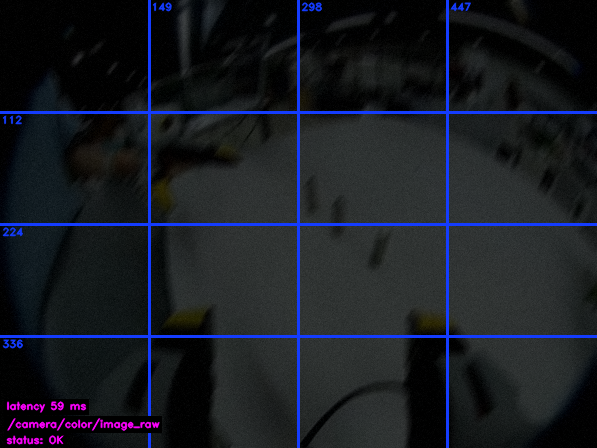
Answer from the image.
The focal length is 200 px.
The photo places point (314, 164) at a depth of 0.474m.
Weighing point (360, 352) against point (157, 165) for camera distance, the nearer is point (360, 352).
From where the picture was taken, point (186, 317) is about 0.085m away.
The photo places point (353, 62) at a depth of 4.138m.
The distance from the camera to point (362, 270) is 0.243m.
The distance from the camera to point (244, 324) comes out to 0.201m.
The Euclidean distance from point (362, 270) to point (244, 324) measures 0.159m.
